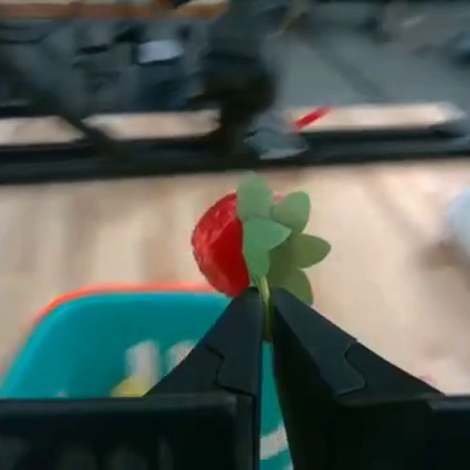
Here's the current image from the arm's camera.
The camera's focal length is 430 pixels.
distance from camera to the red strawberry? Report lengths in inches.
About 5.0 inches
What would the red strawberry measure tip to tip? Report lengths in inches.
About 1.1 inches
